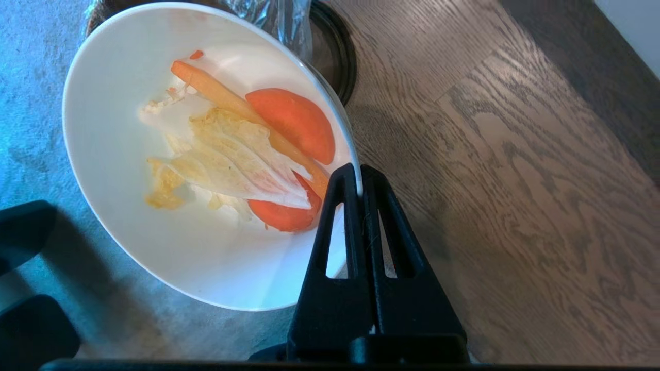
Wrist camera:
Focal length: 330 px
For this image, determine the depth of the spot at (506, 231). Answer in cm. 57.7 cm.
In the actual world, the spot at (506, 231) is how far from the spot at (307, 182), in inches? 21.3 in.
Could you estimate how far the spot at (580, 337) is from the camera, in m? 0.612 m.
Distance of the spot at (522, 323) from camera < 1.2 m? Yes.
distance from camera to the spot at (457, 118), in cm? 53.4 cm.
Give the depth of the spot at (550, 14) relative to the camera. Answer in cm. 45.4 cm.
